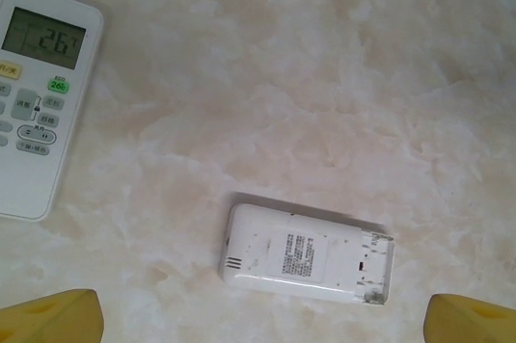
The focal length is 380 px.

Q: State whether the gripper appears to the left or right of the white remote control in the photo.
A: right
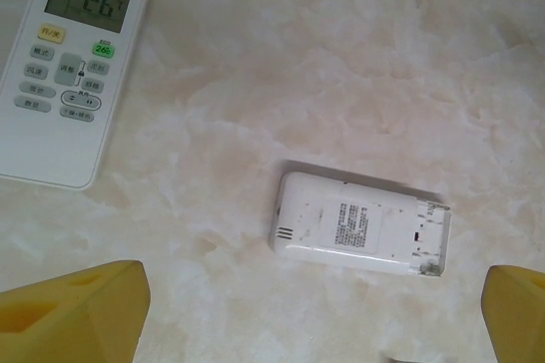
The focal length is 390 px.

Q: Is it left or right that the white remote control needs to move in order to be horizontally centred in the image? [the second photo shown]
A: right
